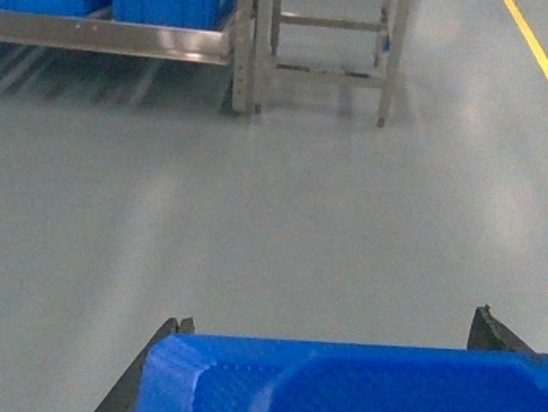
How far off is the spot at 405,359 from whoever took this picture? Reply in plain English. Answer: The depth at the spot at 405,359 is 0.064 metres.
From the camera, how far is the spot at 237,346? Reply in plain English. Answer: The spot at 237,346 is at a depth of 0.068 metres.
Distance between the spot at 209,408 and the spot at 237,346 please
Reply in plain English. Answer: Going straight from the spot at 209,408 to the spot at 237,346 covers 0.008 metres.
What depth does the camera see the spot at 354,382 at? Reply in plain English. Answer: The spot at 354,382 lies at roughly 0.063 metres from the camera.
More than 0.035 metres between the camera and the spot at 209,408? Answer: yes
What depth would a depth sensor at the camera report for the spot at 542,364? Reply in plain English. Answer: Along the camera's viewing axis, the spot at 542,364 is 0.070 metres out.
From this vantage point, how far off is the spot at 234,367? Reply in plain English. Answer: The spot at 234,367 appears at a camera distance of 0.065 metres.
